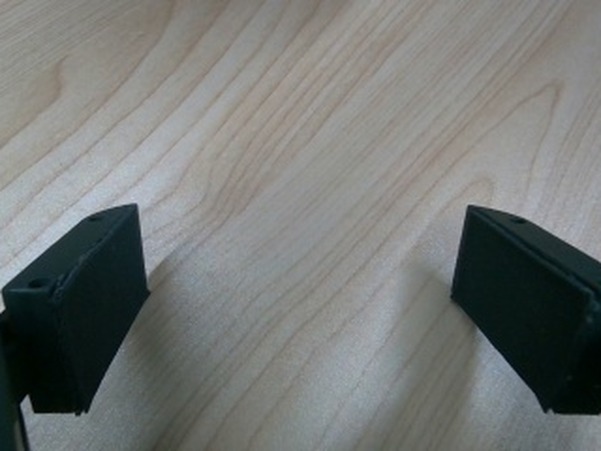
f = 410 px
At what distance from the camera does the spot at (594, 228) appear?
0.117 m
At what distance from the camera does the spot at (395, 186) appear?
0.118 m
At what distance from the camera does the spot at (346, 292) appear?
0.103 m
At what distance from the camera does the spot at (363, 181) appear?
0.118 m
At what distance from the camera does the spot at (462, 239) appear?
0.093 m
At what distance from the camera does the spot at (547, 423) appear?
0.093 m
